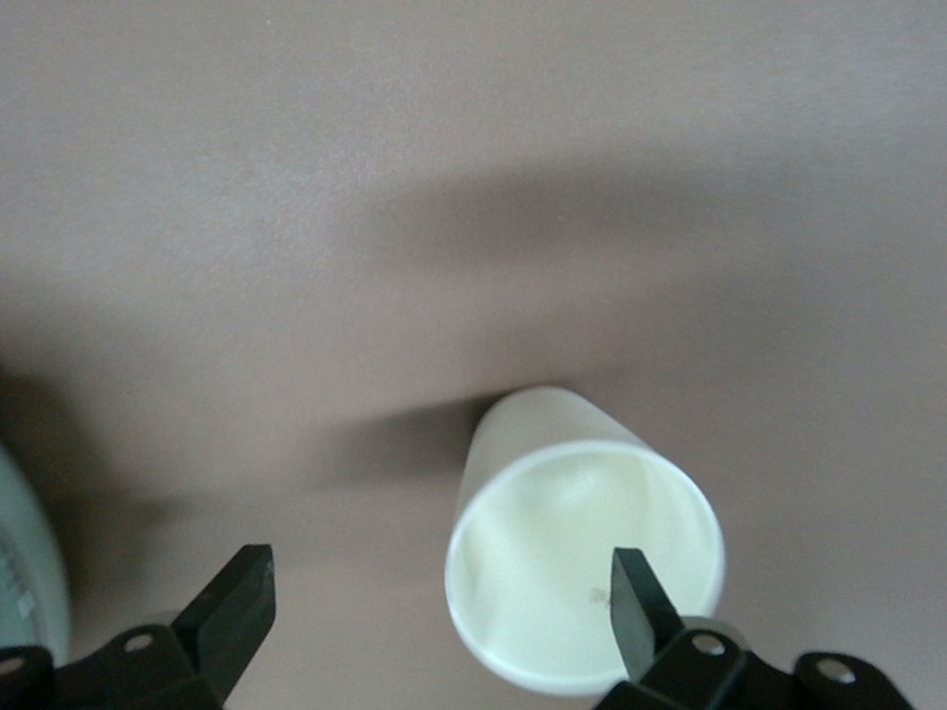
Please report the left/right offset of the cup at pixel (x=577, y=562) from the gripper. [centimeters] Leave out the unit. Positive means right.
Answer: 5
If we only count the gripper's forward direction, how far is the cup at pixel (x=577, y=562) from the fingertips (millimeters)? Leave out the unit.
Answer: 40
